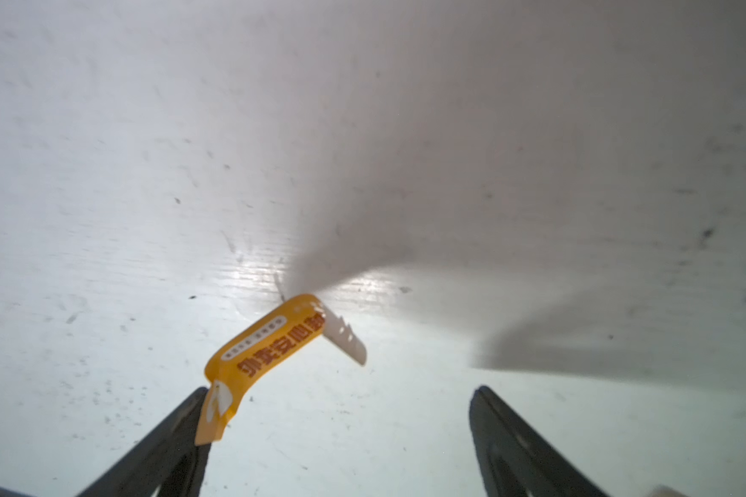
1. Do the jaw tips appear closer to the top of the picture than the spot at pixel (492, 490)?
Yes.
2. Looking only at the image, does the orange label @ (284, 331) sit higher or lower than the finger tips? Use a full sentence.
The orange label @ (284, 331) is higher in the image.
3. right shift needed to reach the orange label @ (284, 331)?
No.
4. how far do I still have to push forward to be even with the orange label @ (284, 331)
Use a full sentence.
The orange label @ (284, 331) lies ahead of the gripper tips, along the gripper axis, by 0.009 m.
